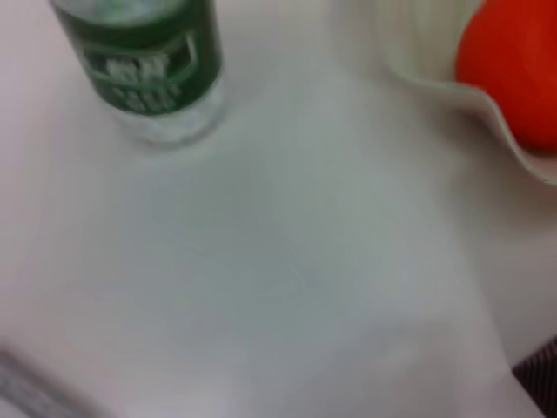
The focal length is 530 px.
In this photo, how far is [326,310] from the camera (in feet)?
0.74

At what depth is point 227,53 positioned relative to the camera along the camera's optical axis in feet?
0.89

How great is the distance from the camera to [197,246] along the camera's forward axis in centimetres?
23.4

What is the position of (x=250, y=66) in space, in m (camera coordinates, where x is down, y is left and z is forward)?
(-0.073, 0.017, 0.269)

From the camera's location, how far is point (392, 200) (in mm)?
244

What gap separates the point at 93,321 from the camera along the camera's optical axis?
22.1cm

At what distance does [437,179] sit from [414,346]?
0.08 m

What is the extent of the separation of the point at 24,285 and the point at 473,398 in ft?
0.63

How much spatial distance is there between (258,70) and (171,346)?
14.1 cm

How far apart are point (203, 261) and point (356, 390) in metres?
0.08

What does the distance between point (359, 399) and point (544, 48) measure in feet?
0.52

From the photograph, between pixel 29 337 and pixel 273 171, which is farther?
pixel 273 171

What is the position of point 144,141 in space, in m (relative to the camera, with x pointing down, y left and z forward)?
(-0.032, 0.066, 0.249)

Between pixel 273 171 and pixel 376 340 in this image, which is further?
pixel 273 171

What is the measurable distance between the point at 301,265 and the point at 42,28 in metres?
0.18

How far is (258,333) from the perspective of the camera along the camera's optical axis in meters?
0.22

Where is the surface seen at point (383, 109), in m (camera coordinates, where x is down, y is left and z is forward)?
(-0.050, -0.049, 0.262)

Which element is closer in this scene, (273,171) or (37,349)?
(37,349)

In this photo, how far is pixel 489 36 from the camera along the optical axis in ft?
0.73

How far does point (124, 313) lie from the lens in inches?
8.75

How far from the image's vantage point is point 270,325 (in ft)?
0.73
